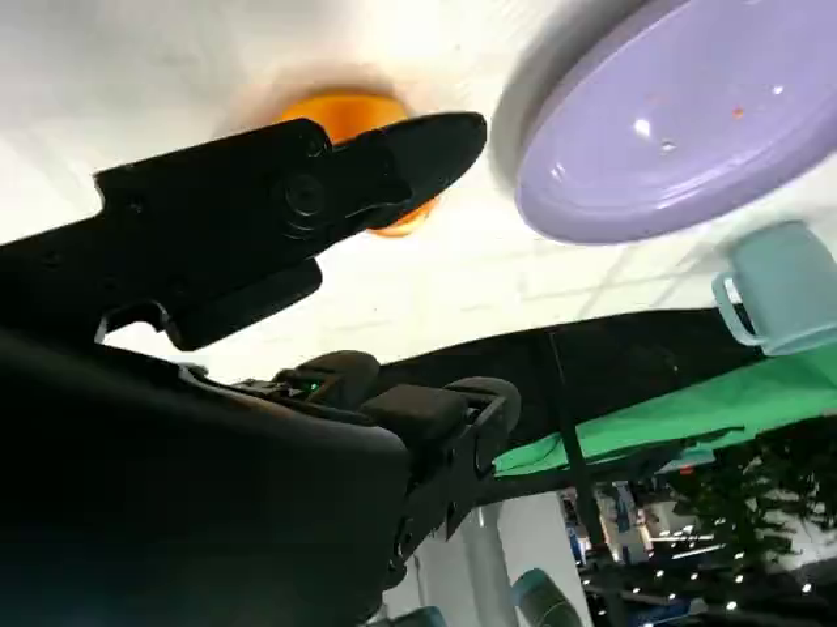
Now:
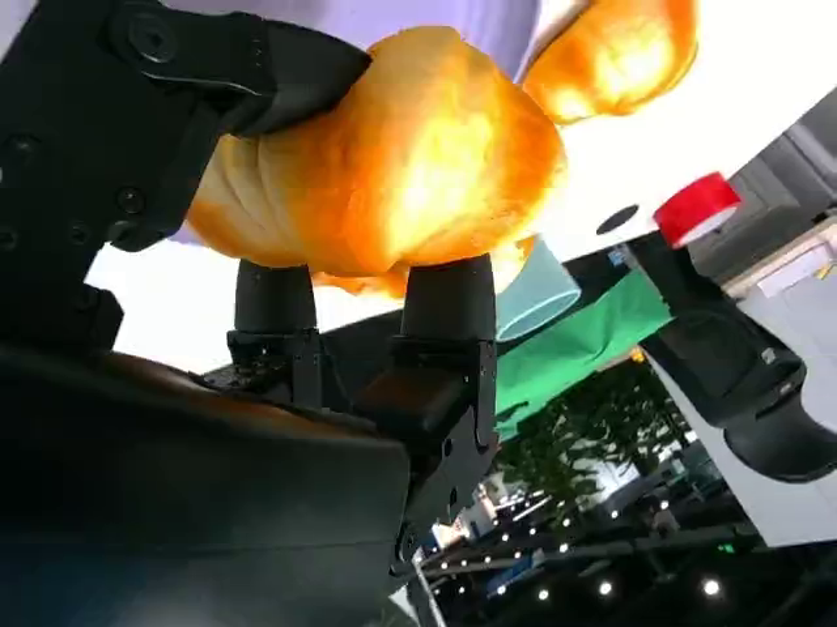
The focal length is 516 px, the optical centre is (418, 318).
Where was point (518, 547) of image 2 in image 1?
[674, 588]
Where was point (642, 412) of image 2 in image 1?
out of view
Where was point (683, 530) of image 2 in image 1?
out of view
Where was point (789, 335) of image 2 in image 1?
out of view
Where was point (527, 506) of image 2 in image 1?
[692, 547]
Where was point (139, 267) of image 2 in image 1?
[500, 243]
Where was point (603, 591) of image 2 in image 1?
out of view
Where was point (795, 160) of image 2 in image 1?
out of view
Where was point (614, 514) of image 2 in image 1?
[806, 587]
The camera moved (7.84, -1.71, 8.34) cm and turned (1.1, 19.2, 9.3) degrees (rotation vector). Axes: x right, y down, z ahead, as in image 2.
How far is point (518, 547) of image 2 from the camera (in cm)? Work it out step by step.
In image 1: (674, 588)
Lens distortion: small
With the camera's turn undone = (674, 588) rotated by (-1.1, -19.2, -9.3) degrees = (521, 543)
Shift in y = 543 - 547 = -4 px, too small to triangulate
Estimated depth ≈ 495.7 cm
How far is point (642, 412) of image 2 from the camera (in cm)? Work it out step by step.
In image 1: out of view, so can't triangulate
Estimated depth ≈ 390.1 cm
